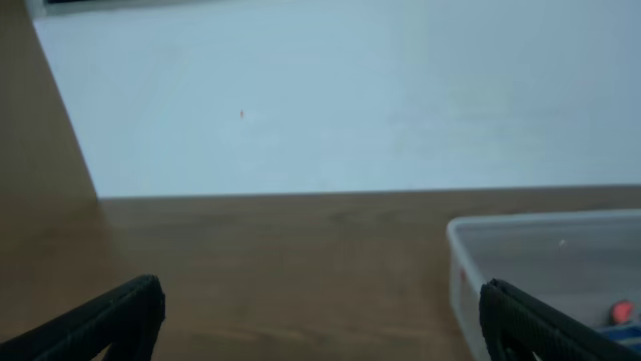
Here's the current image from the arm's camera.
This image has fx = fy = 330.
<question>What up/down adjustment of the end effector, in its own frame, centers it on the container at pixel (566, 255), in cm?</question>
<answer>down: 16.3</answer>
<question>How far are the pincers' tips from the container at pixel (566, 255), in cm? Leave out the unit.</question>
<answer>38.7</answer>
